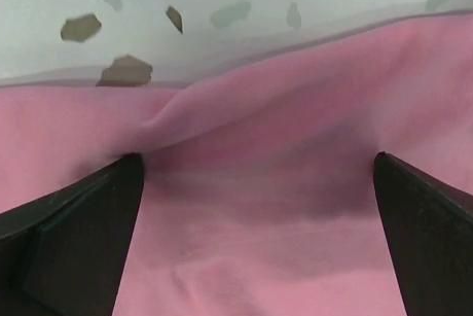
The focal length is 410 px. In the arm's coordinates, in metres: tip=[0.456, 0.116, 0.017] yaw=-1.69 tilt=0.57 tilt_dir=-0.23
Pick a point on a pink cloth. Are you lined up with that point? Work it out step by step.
Pink cloth: pixel (259, 257)
Where the gripper would land: (256, 164)
Error right in the image ≈ 0.001 m
Error up in the image ≈ -0.042 m
Image right, in the arm's axes = (cos(yaw), sin(yaw)) = (cos(-1.69), sin(-1.69)) = (-0.119, -0.993)
Image up, in the arm's axes = (-sin(yaw), cos(yaw)) = (0.993, -0.119)
Move = error right × image right + error up × image up = 0.001 × (-0.119, -0.993) + (-0.042) × (0.993, -0.119) = (-0.042, 0.004) m
Target = tip + move = (0.456, 0.116) + (-0.042, 0.004) = (0.414, 0.120) m
Length of the move = √((-0.042)² + 0.004²) = 0.042 m
Lined up (within 0.02 m)? 0.042 ≥ 0.02, so no
